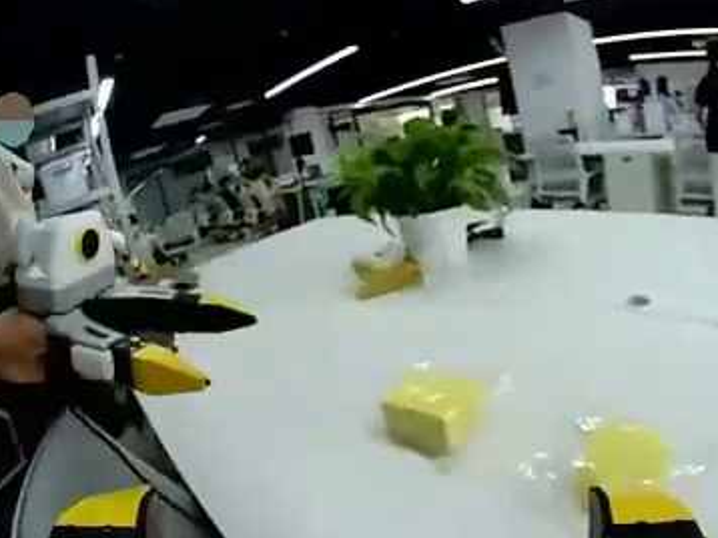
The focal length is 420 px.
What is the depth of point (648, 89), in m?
4.313
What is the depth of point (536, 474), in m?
0.325
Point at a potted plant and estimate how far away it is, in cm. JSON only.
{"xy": [428, 179], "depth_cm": 72.1}
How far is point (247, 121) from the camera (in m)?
5.293
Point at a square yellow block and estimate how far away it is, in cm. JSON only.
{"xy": [430, 412], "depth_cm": 38.2}
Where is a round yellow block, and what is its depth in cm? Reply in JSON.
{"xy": [624, 458], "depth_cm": 26.4}
